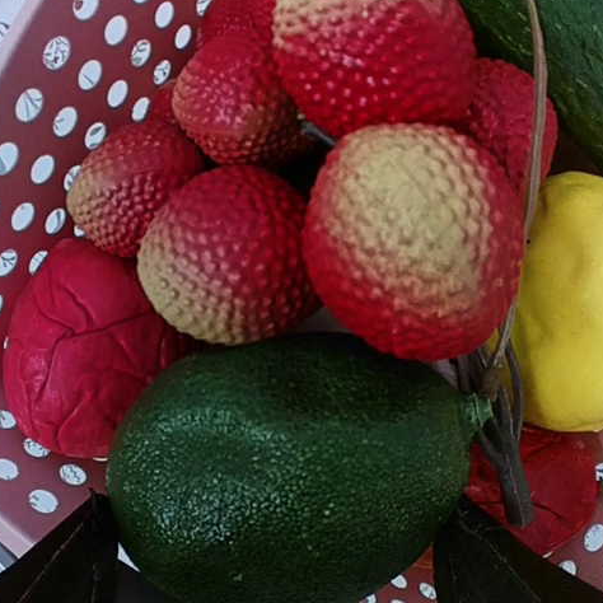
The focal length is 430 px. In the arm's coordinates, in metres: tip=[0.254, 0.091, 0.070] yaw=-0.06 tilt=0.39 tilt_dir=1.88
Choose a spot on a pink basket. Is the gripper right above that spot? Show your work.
Pink basket: pixel (83, 59)
Going straight down, the gripper lands at: (273, 516)
Offset right in the picture ≈ -0.048 m
Offset up in the picture ≈ 0.115 m
Picture right, in the arm's axes = (cos(yaw), sin(yaw)) = (cos(-0.06), sin(-0.06)) = (0.998, -0.060)
Picture up, in the arm's axes = (-sin(yaw), cos(yaw)) = (0.060, 0.998)
Move = offset right · picture right + offset up · picture up = -0.048 · (0.998, -0.060) + 0.115 · (0.060, 0.998) = (-0.041, 0.118) m
Target = tip + move = (0.254, 0.091) + (-0.041, 0.118) = (0.213, 0.209) m
Length of the move = √((-0.041)² + 0.118²) = 0.125 m
Lined up (within 0.02 m)? 0.125 ≥ 0.02, so no
